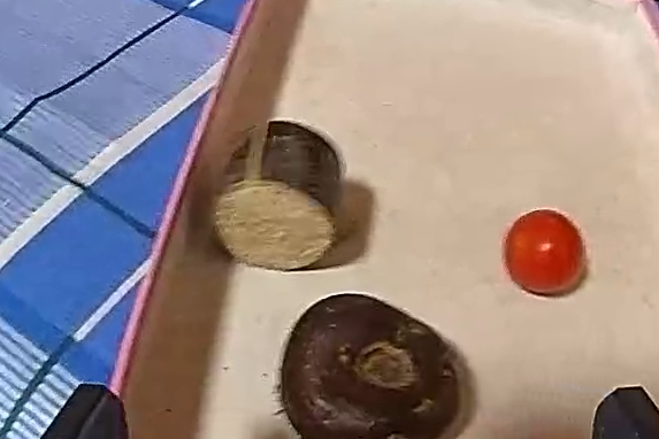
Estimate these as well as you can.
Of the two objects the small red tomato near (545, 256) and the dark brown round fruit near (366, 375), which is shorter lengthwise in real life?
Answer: the small red tomato
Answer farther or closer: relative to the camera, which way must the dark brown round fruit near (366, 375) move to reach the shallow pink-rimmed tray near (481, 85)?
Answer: farther
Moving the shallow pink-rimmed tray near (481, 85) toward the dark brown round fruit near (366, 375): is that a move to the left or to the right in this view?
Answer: left
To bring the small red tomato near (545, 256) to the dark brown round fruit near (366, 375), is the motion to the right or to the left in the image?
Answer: left
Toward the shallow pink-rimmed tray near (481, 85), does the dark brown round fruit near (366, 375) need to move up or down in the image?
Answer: up
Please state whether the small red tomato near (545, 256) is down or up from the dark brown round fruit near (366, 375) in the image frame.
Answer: up
